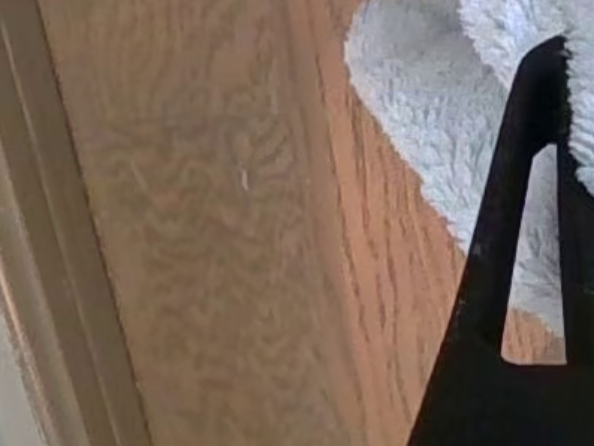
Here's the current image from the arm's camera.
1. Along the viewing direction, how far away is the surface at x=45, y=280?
21.4 inches.
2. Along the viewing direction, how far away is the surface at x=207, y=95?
20.1 inches.
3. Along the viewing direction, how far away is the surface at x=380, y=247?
21.2 inches.
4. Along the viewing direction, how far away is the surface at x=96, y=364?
23.2 inches.
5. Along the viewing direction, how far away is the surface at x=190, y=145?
20.8 inches.
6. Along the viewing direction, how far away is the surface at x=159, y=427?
24.9 inches.
